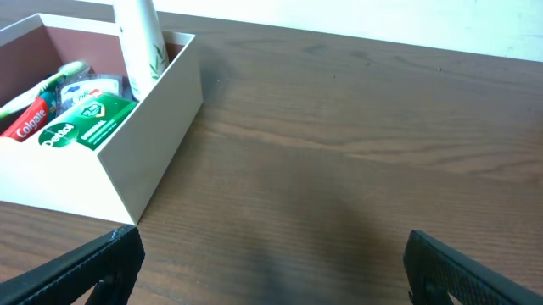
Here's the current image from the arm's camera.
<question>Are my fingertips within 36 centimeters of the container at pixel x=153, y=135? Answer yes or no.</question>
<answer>Yes</answer>
